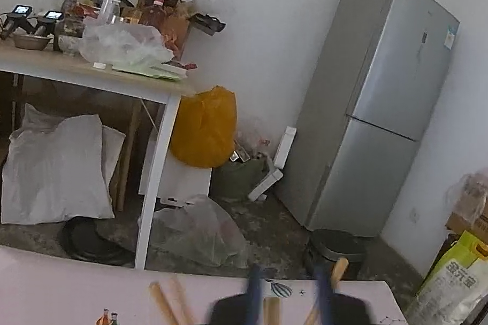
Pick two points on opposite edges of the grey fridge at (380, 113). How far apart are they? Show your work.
Real size ~ 81.6 cm
Endpoints: (308, 87), (425, 129)
Apparent size = sqrt((425 - 308)**2 + (129 - 87)**2) = 124 px
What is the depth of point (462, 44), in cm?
183.0
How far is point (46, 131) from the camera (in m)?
1.048
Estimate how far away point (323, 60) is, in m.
2.074
